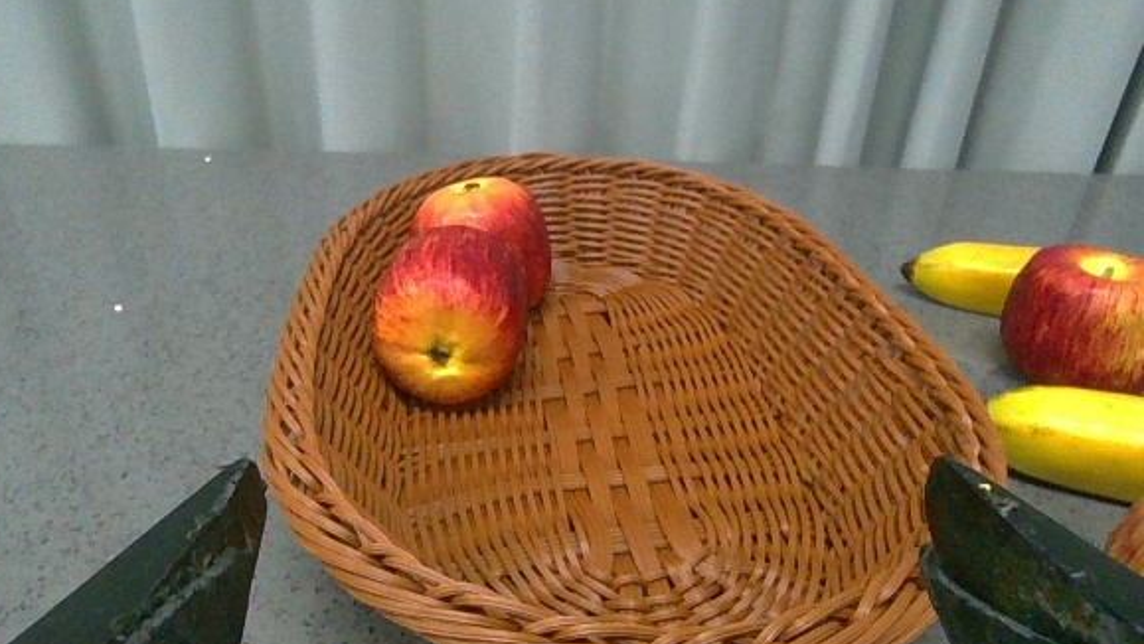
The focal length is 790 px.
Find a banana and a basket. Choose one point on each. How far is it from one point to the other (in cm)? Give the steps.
Banana: pixel (1075, 437), depth ~ 31.0 cm
Basket: pixel (666, 530), depth ~ 28.0 cm
Gap in the image plane ~ 17.1 cm
Depth gap = 31.0 - 28.0 = 3.0 cm
Distance = sqrt(gap in the image plane**2 + depth gap**2) = sqrt(17.1**2 + 3.0**2) = 17.4 cm
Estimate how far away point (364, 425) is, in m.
0.299
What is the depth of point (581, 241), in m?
0.461
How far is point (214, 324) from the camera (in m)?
0.418
